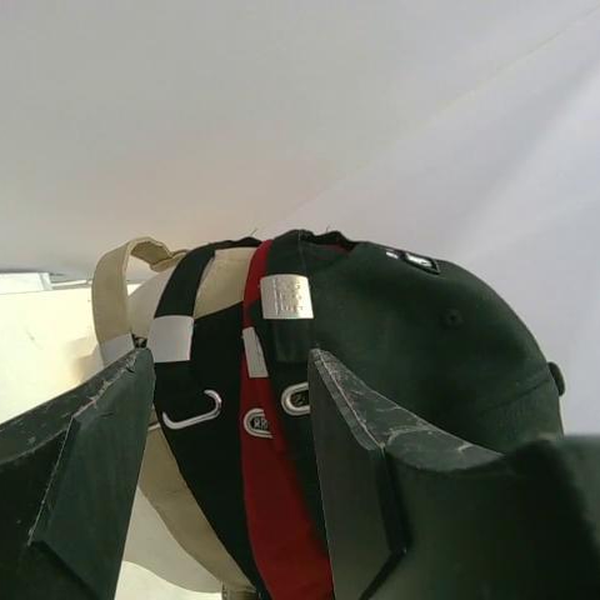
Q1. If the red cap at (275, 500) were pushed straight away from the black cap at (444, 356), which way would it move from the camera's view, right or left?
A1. left

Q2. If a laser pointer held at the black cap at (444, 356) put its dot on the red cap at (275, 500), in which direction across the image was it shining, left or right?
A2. left

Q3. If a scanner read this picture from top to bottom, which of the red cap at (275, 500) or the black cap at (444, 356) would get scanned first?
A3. the black cap

